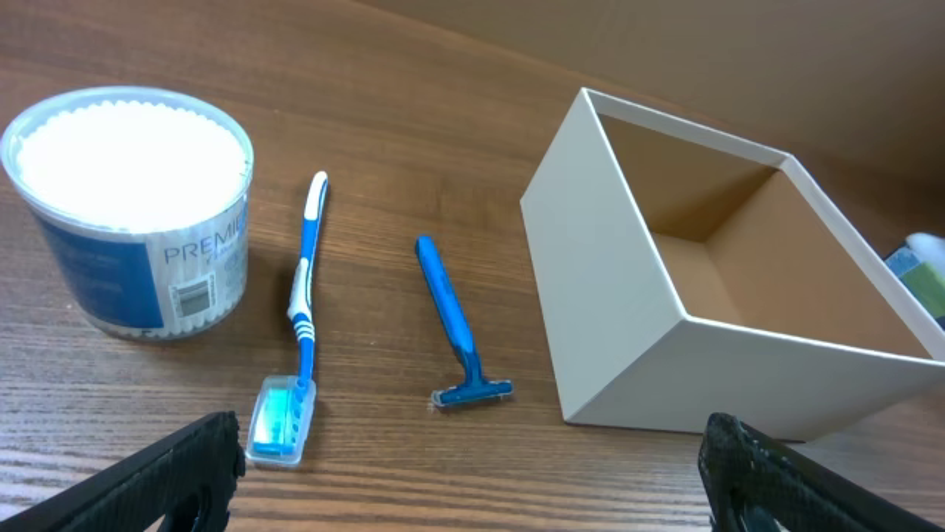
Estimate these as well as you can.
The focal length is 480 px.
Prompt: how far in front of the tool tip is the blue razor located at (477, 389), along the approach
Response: about 0.127 metres

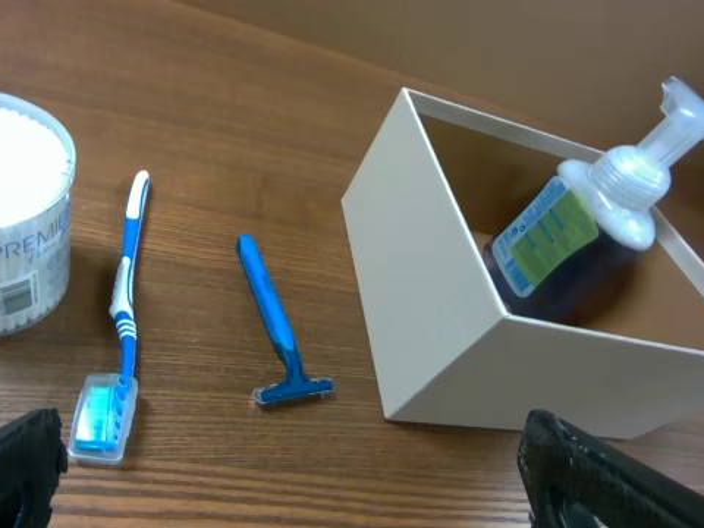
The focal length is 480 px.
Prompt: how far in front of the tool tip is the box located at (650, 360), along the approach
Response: about 0.112 metres

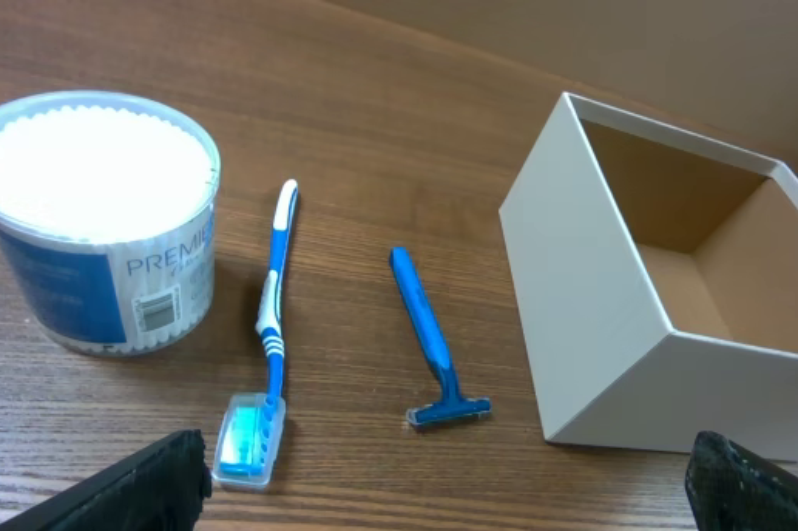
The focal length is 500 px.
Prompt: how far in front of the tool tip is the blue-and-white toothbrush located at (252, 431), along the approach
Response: about 0.088 metres

